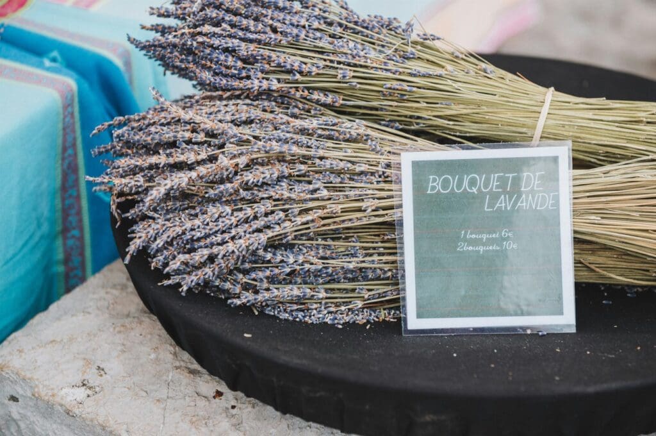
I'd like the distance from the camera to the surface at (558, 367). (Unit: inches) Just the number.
21.7

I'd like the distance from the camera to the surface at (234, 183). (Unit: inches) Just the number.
22.9

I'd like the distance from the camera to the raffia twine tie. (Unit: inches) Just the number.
25.0

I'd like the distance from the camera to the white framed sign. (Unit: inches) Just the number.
23.2

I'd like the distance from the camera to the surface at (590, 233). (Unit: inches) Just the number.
23.8

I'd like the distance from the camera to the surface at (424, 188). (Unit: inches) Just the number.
23.1

